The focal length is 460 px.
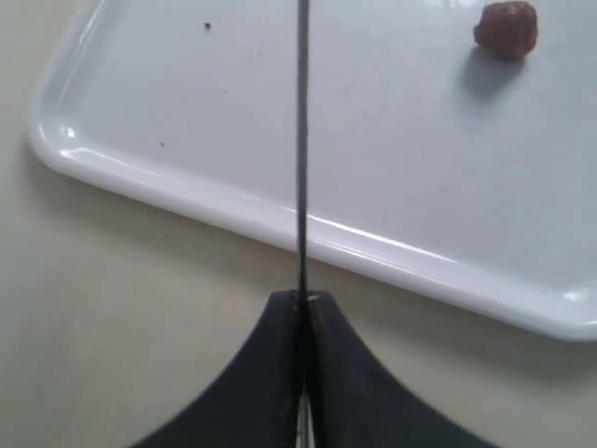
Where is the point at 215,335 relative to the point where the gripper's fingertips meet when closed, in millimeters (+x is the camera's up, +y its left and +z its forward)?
(-20, 33, 61)

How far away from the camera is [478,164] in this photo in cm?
19.2

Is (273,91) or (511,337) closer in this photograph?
(511,337)

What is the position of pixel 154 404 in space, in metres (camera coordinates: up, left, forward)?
(-0.076, 0.054, 0.176)

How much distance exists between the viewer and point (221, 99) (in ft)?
0.677

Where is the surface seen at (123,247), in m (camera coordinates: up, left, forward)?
(-0.019, 0.072, 0.193)

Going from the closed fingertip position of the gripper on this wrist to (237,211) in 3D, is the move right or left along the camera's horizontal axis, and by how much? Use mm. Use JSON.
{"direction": "left", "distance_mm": 26}

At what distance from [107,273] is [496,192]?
16.3 cm

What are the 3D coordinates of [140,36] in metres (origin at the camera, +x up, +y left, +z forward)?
(0.078, 0.074, 0.218)

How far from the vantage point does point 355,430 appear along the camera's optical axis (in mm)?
61

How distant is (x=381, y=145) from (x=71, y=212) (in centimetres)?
13.6

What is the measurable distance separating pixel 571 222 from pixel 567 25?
0.295 ft

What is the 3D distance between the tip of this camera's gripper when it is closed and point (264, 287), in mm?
67

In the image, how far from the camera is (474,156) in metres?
0.193

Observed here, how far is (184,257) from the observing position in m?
0.190

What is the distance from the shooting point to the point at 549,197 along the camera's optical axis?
0.612 feet

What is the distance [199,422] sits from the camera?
0.064 metres

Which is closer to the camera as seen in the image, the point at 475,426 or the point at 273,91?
the point at 475,426

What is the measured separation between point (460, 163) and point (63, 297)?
17.2 centimetres

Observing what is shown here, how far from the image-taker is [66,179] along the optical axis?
0.664 feet

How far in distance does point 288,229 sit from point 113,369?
87 mm

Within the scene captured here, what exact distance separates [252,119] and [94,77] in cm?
7.7

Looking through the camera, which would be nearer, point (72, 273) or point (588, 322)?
point (588, 322)

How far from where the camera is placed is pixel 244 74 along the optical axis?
209 mm

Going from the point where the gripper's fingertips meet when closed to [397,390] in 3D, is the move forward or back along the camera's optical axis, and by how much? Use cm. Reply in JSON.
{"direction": "back", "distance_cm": 4.6}
